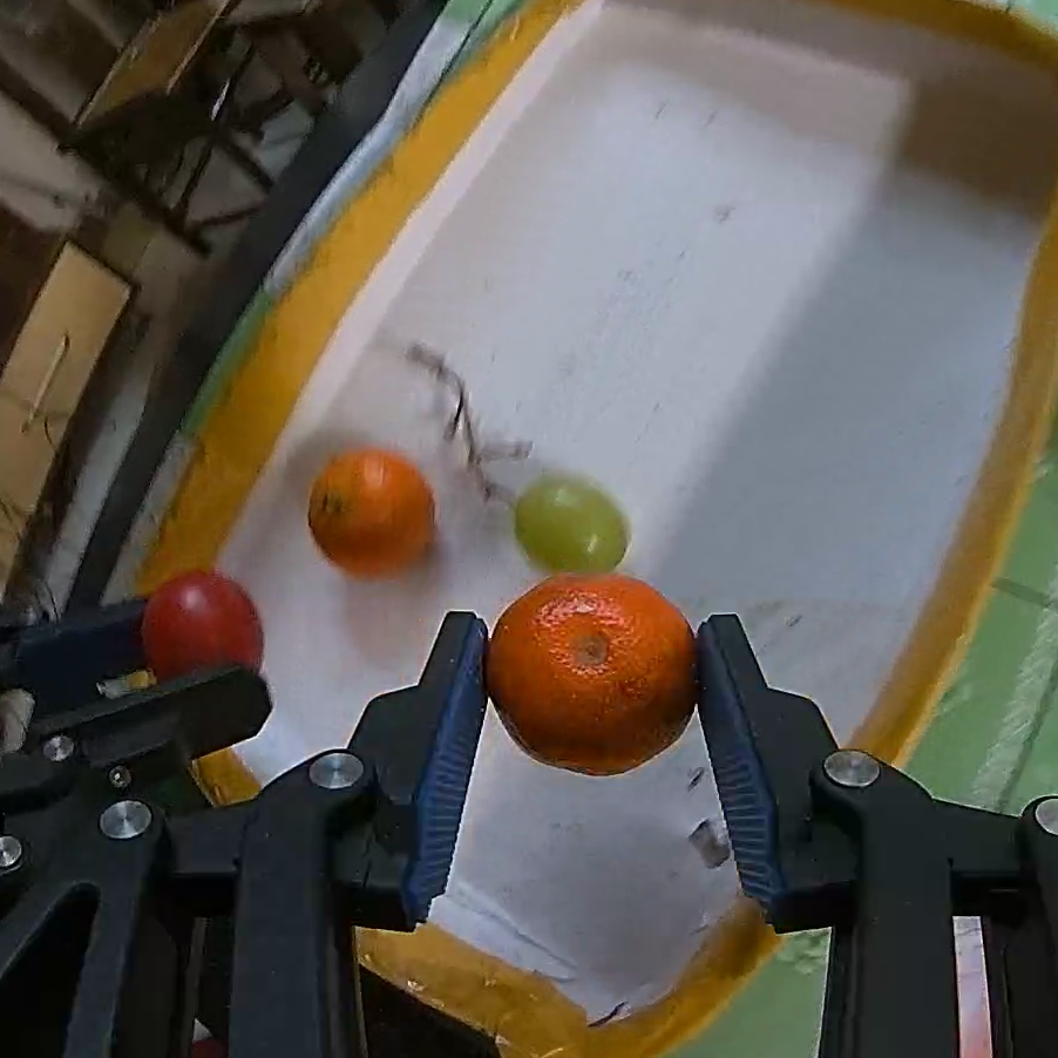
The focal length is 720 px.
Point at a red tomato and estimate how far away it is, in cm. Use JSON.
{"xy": [203, 621], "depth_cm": 13.5}
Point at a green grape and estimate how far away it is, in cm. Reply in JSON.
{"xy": [570, 523], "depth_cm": 17.1}
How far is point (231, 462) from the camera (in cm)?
20.2
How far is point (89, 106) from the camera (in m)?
1.126
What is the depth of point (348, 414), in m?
0.223
